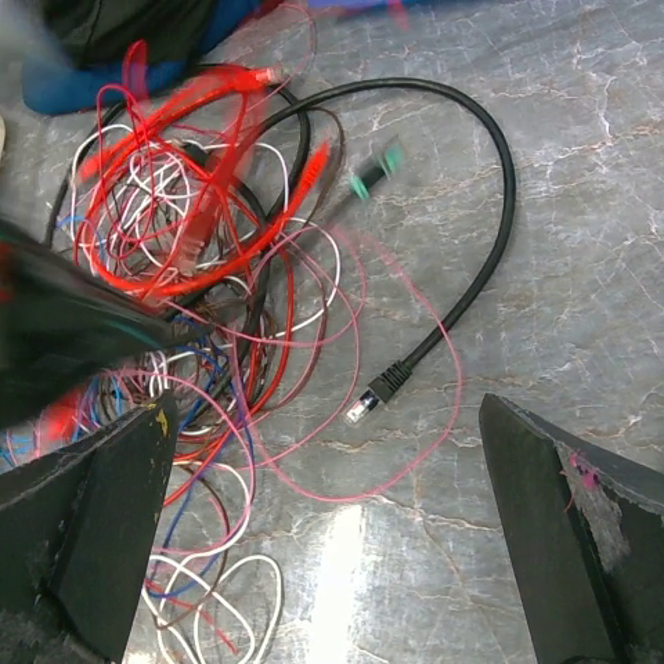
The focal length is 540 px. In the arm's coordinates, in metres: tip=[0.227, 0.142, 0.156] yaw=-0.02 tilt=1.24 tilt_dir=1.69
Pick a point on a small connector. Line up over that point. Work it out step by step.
Small connector: at (388, 383)
Going straight down, the gripper lands at: (437, 462)
Offset right in the image: about -0.022 m
Offset up in the image: about 0.043 m
Image right, in the arm's axes = (cos(yaw), sin(yaw)) = (cos(-0.02), sin(-0.02)) = (1.000, -0.020)
Image up, in the arm's axes = (-sin(yaw), cos(yaw)) = (0.020, 1.000)
Move = offset right * image right + offset up * image up = -0.022 * (1.000, -0.020) + 0.043 * (0.020, 1.000) = (-0.021, 0.043) m
New position = tip + move = (0.227, 0.142) + (-0.021, 0.043) = (0.206, 0.185) m
Distance to move = sqrt((-0.021)^2 + 0.043^2) = 0.048 m
Lined up before moving (within 0.02 m)? 0.048 >= 0.02, so no
